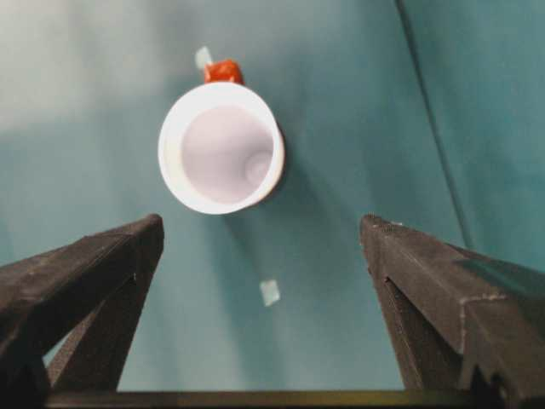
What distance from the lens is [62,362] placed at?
87 mm

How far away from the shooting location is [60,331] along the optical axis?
7.2 cm

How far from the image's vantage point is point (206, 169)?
361mm

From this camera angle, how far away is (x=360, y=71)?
0.402 metres

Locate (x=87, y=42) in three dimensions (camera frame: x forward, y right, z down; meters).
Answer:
(0.413, -0.153, -0.147)

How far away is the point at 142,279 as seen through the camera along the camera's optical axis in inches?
4.43

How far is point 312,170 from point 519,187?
6.12 inches

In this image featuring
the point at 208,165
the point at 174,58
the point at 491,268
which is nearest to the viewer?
the point at 491,268

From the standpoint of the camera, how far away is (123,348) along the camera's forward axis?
106 millimetres

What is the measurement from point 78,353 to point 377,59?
361 millimetres

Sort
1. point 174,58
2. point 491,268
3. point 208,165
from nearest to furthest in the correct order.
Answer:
point 491,268
point 208,165
point 174,58

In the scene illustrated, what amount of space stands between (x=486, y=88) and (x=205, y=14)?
22.1 centimetres

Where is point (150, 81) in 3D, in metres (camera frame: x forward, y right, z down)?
(0.410, -0.103, -0.114)

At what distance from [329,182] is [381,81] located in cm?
8.6

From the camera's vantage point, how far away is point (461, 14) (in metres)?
0.398

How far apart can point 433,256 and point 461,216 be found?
33.1 cm

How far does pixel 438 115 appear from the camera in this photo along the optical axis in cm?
40.0

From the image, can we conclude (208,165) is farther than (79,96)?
No

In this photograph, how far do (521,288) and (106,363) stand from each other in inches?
2.84

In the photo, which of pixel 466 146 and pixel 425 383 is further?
pixel 466 146

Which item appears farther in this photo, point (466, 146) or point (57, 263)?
point (466, 146)

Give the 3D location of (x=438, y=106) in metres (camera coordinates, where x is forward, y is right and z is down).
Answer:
(0.400, 0.116, -0.092)

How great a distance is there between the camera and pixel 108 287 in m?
0.089
